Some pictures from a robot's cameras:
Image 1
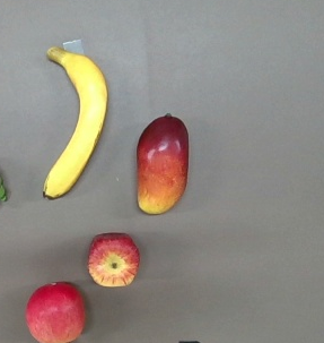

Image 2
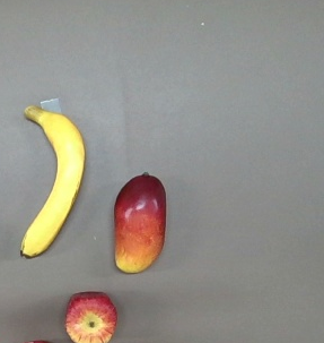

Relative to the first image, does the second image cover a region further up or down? up
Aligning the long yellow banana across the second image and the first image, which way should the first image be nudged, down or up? down
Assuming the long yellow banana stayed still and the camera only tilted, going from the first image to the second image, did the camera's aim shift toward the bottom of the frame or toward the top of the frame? toward the top of the frame
